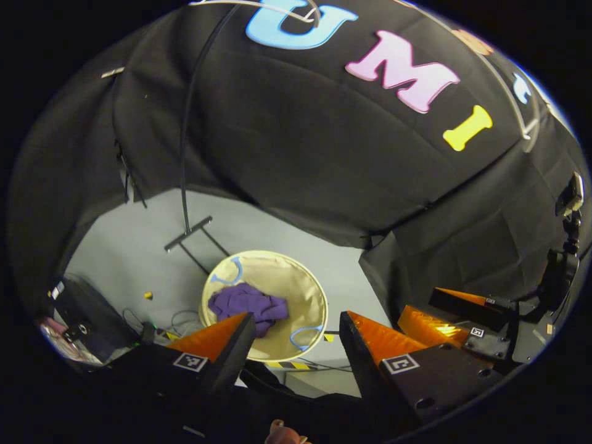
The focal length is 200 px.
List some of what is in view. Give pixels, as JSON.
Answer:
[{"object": "clothes", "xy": [245, 302]}]

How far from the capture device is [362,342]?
0.303 feet

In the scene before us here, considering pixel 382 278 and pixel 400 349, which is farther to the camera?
pixel 382 278

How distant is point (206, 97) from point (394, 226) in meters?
1.162

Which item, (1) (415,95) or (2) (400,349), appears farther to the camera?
(1) (415,95)

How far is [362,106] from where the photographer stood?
52.8cm

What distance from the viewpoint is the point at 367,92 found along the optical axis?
479 millimetres

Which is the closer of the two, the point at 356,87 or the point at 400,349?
the point at 400,349

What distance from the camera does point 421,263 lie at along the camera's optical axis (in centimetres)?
87.8

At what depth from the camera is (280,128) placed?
2.121 feet

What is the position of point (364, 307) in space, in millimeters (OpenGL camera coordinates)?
(421, -594, -1055)

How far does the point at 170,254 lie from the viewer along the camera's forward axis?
772 millimetres

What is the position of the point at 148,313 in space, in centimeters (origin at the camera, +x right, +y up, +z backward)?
(-61.9, -42.8, -56.3)

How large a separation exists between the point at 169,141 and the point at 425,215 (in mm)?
1303

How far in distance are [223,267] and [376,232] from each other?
3.107 ft

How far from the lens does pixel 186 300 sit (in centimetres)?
69.0

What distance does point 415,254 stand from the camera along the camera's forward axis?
0.924 meters

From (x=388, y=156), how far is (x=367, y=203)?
0.313 metres
